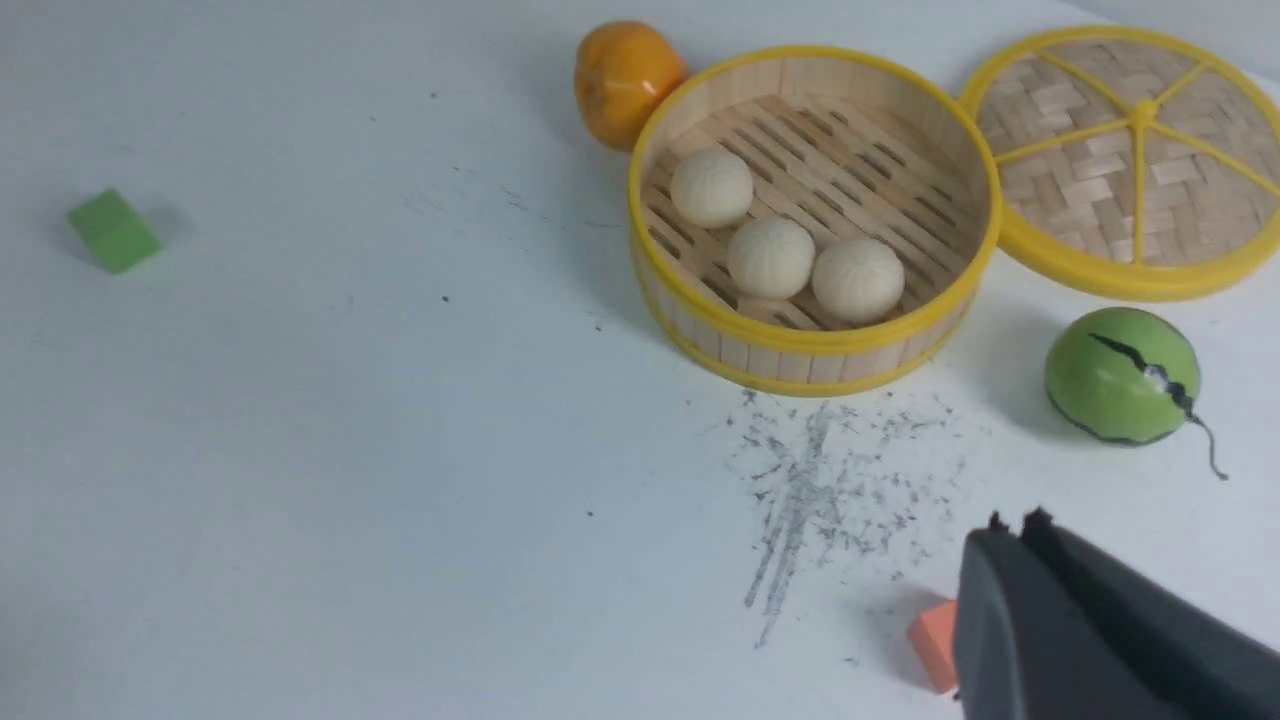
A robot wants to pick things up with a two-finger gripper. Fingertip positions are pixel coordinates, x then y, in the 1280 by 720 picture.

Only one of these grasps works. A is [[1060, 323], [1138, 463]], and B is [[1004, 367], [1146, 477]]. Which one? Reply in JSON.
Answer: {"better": "A", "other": "slips"}

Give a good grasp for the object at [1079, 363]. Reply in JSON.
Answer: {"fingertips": [[1039, 341], [1201, 432]]}

